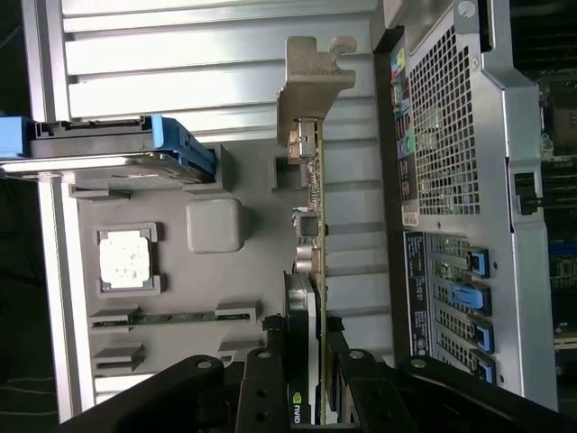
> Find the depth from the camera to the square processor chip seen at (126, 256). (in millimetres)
About 310 mm.
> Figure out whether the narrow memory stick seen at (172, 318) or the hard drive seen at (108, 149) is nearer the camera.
The hard drive.
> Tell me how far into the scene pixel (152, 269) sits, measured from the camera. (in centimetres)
About 32.2 cm.
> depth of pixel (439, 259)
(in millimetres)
About 293 mm.
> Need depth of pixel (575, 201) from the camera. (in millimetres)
About 314 mm.
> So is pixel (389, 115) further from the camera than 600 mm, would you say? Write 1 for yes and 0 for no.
0
